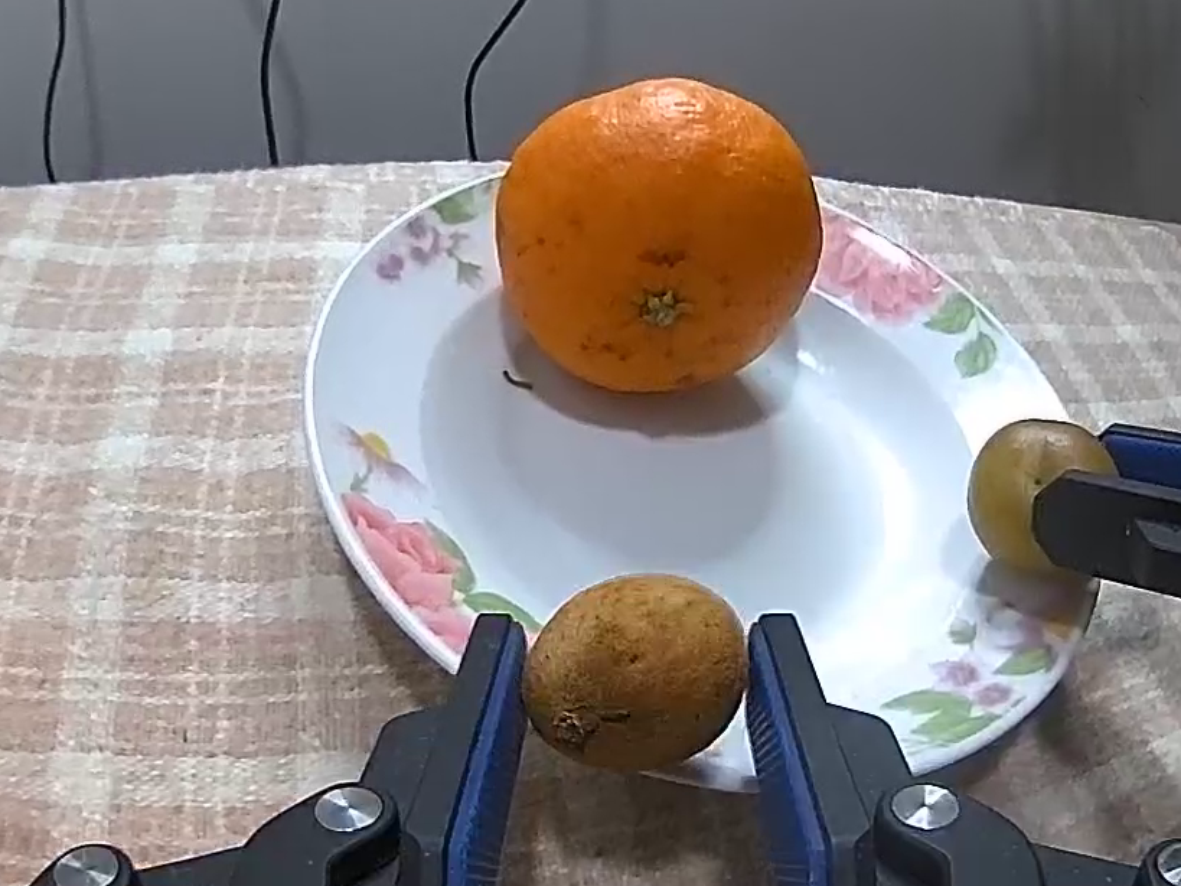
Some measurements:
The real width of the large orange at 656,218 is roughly 7.1 cm.
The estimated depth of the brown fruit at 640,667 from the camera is 10.6 cm.
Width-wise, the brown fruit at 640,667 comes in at 2.8 cm.
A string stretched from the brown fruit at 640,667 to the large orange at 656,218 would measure 9.8 cm.
